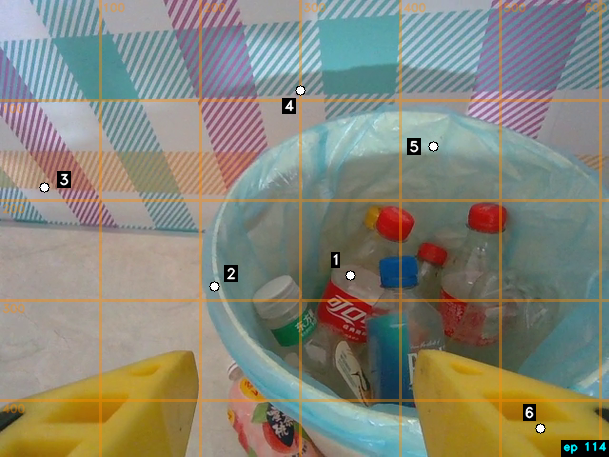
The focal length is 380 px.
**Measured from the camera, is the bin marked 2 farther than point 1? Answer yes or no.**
no

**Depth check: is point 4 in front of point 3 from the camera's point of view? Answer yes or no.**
yes

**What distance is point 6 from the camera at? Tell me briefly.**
The depth is 5.8 cm.

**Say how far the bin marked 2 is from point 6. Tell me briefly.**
About 19.3 cm.

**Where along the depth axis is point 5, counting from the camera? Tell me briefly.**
Roughly 34.2 cm from the viewpoint.

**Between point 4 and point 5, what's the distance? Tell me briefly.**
20.4 cm or so.

